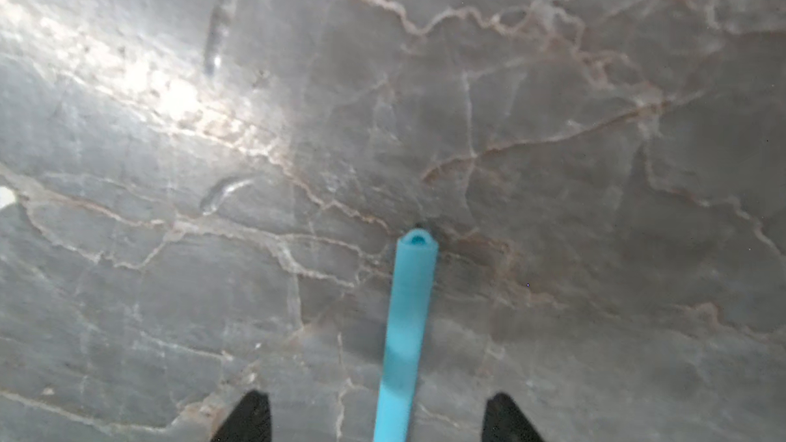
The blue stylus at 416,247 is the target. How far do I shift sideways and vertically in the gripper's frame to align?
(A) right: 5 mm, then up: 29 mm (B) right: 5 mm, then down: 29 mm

A

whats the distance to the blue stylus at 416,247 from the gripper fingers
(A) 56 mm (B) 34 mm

B

